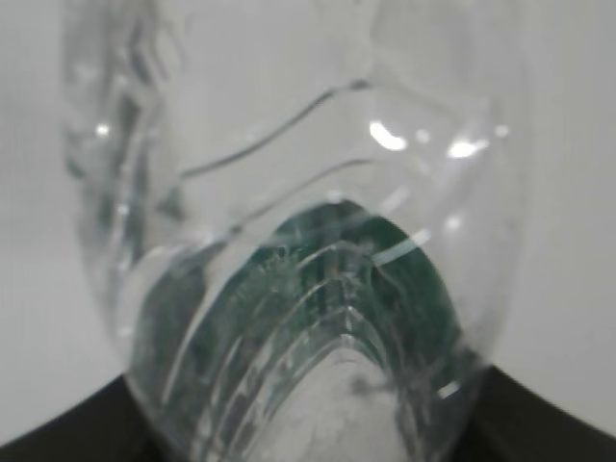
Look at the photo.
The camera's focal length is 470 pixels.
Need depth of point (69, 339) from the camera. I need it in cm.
The depth of point (69, 339) is 34.2 centimetres.
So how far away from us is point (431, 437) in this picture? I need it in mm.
The camera sees point (431, 437) at a depth of 85 millimetres.
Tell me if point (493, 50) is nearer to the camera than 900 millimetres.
Yes
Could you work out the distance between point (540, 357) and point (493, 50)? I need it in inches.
The segment joining point (540, 357) and point (493, 50) has a length of 9.9 inches.
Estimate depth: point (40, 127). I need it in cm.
Point (40, 127) appears at a camera distance of 27.5 centimetres.
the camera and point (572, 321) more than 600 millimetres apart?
No
